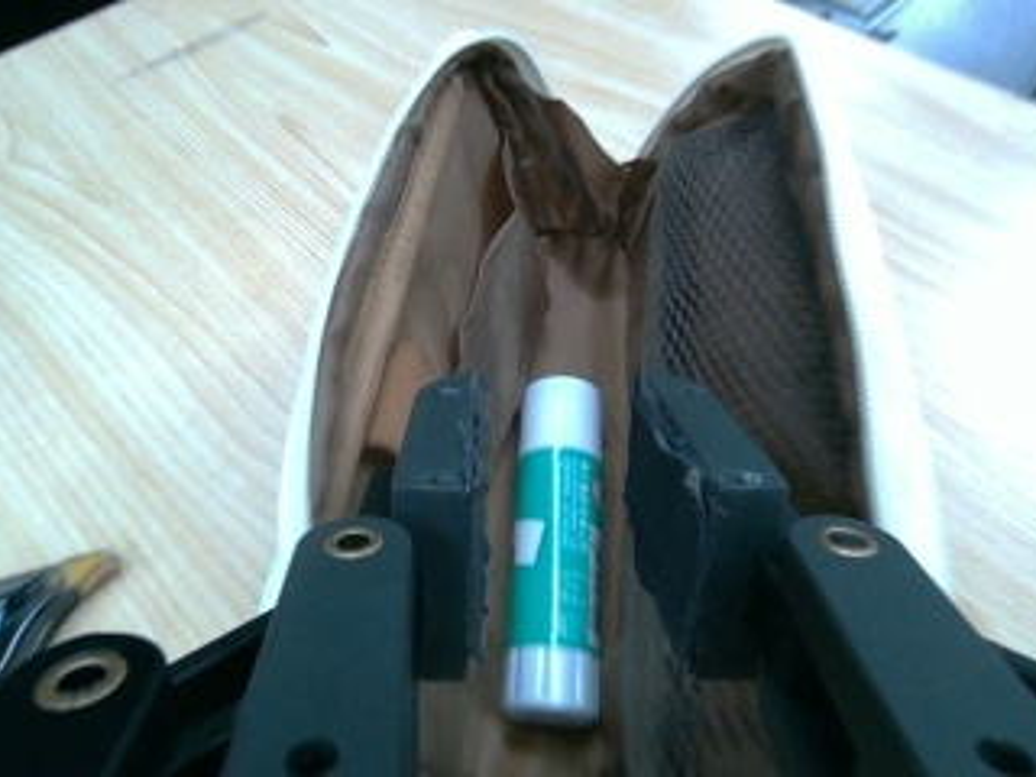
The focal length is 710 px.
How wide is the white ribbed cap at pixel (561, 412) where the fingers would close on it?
23 millimeters.
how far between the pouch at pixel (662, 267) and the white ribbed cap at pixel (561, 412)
50 millimeters.
